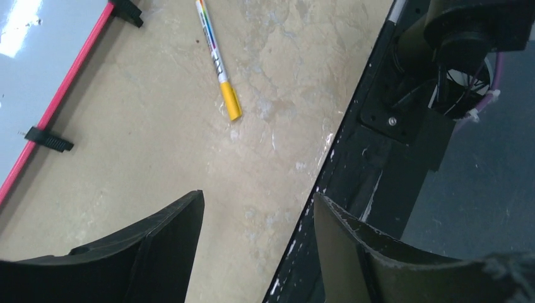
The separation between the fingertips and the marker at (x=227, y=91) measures 17.5 centimeters.
